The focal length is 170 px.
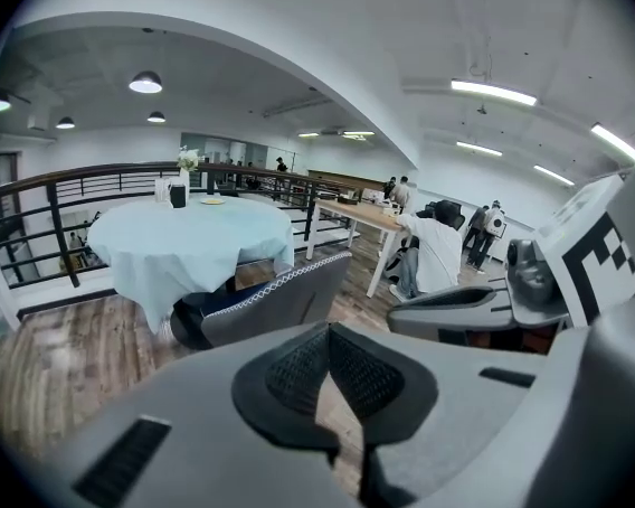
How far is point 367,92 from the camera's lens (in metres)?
1.951

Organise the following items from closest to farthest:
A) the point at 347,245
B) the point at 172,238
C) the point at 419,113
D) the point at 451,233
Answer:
the point at 172,238 < the point at 451,233 < the point at 347,245 < the point at 419,113

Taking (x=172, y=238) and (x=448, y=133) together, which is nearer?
(x=172, y=238)

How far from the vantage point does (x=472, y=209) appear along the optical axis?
422.0cm

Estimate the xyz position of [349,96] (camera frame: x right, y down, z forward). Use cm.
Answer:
(42.0, -218.6, 176.3)

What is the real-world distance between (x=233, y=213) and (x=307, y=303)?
0.648 metres

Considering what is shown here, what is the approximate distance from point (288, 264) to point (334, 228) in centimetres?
240.8

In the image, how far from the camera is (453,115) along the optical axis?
2.734m

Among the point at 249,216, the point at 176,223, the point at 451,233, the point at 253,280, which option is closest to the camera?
the point at 176,223

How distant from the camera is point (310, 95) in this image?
3.428m

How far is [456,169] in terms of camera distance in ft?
13.715

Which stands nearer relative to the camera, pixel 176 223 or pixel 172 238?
pixel 172 238

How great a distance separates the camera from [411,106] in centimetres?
309.1

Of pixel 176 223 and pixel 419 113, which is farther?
pixel 419 113

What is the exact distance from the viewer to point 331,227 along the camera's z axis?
308.9 centimetres

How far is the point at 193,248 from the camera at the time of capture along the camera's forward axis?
0.423 metres

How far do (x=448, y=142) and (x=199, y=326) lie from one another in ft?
23.451

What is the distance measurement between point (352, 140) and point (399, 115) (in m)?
2.501

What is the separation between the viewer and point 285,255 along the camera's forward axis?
72.1 cm

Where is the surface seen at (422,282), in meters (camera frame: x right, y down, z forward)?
(0.849, 0.243, 1.227)

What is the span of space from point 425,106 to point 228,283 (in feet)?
17.715

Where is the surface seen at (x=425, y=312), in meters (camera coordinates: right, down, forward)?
(0.083, 0.047, 0.113)

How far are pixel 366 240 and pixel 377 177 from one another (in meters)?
3.218
